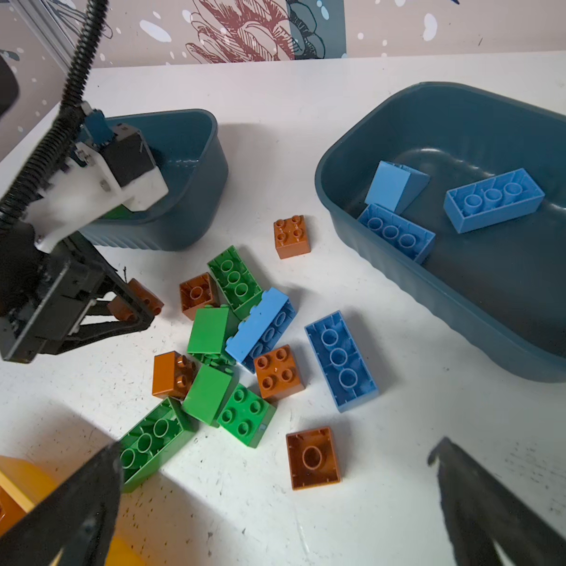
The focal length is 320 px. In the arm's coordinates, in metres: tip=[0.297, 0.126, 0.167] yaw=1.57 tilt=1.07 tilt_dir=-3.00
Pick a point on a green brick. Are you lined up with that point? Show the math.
Green brick: pixel (157, 437)
Going straight down, the gripper lands at: (334, 481)
Offset right in the image ≈ -0.135 m
Offset up in the image ≈ 0.031 m
Image right, in the arm's axes = (cos(yaw), sin(yaw)) = (cos(1.57), sin(1.57)) = (0.001, 1.000)
Image up, in the arm's axes = (-sin(yaw), cos(yaw)) = (-1.000, 0.001)
Move = offset right × image right + offset up × image up = -0.135 × (0.001, 1.000) + 0.031 × (-1.000, 0.001) = (-0.031, -0.135) m
Goal = tip + move = (0.297, 0.126) + (-0.031, -0.135) = (0.266, -0.009) m
Length of the move = √((-0.031)² + (-0.135)²) = 0.139 m
Lined up (within 0.02 m)? 0.139 ≥ 0.02, so no
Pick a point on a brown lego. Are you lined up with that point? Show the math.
Brown lego: pixel (312, 461)
Going straight down, the gripper lands at: (334, 481)
Offset right in the image ≈ -0.015 m
Offset up in the image ≈ 0.012 m
Image right, in the arm's axes = (cos(yaw), sin(yaw)) = (cos(1.57), sin(1.57)) = (0.001, 1.000)
Image up, in the arm's axes = (-sin(yaw), cos(yaw)) = (-1.000, 0.001)
Move = offset right × image right + offset up × image up = -0.015 × (0.001, 1.000) + 0.012 × (-1.000, 0.001) = (-0.012, -0.015) m
Goal = tip + move = (0.297, 0.126) + (-0.012, -0.015) = (0.285, 0.111) m
Length of the move = √((-0.012)² + (-0.015)²) = 0.019 m
Lined up (within 0.02 m)? 0.019 < 0.02, so yes
